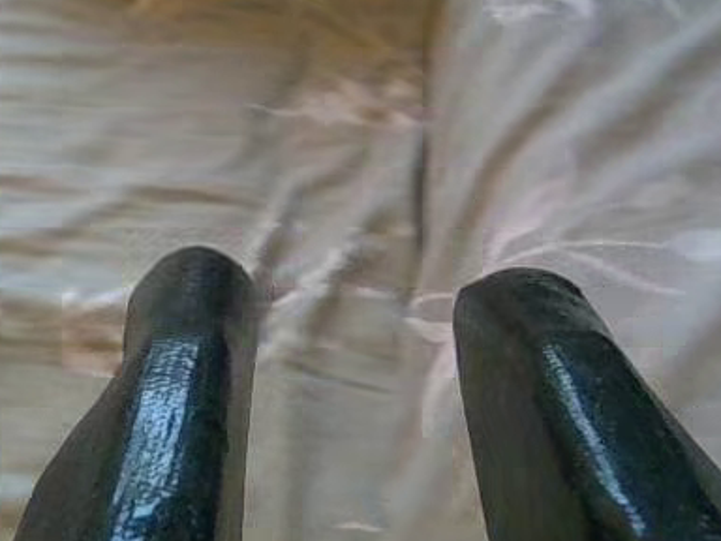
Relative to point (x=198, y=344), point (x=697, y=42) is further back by 14.3in.
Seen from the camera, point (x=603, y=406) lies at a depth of 2.8in.
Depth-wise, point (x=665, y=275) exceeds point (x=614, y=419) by 10.5in.
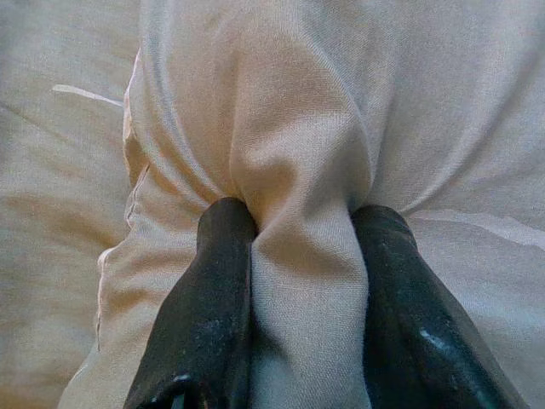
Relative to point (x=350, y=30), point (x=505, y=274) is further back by 0.8in.
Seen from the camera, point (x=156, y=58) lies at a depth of 4.3in.
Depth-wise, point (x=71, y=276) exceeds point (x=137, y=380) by 2.7in.
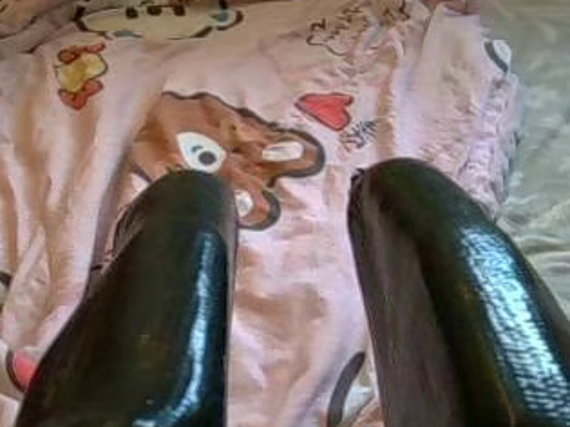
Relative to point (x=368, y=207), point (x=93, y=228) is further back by 19.3in.
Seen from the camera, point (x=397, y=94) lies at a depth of 31.4in.
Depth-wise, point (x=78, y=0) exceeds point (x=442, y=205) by 33.2in.
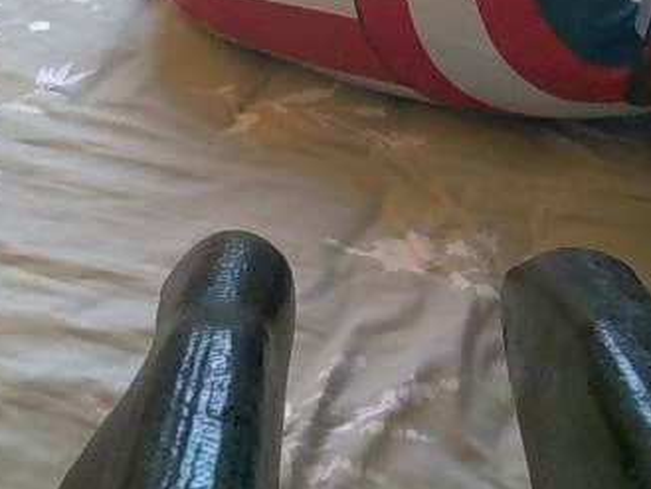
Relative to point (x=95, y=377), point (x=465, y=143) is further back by 8.2in.
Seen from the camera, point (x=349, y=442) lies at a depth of 20.8in.
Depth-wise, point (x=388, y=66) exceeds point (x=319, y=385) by 6.5in.
